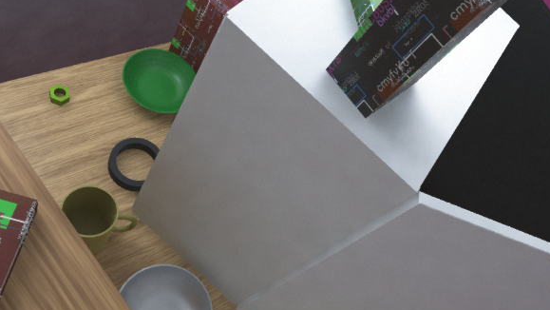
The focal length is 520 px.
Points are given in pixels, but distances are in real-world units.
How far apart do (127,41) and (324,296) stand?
0.945 metres

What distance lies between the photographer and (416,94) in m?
0.572

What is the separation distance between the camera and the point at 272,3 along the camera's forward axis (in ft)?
1.784

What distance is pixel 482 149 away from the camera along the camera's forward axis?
1.121 metres

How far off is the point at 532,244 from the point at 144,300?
61.4cm

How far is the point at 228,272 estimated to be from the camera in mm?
871

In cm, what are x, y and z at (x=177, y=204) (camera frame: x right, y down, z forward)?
(-15.3, 7.8, 82.4)

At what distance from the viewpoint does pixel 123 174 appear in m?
0.970

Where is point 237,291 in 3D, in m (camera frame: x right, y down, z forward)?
(-0.063, 0.233, 0.897)

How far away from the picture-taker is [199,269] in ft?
3.057

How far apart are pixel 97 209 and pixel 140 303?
175 mm

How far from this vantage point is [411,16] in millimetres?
434

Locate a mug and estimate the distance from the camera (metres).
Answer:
(94, 215), 0.912 metres

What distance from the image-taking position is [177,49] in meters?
1.101
